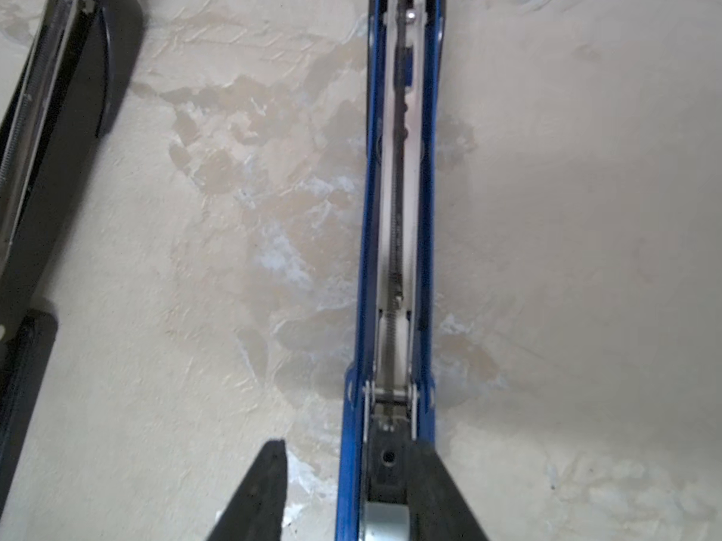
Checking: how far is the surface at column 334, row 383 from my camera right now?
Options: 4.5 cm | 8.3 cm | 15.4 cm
15.4 cm
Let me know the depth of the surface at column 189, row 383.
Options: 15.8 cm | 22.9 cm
15.8 cm
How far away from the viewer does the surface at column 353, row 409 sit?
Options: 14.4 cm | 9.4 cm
14.4 cm
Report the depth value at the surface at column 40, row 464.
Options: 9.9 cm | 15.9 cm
15.9 cm
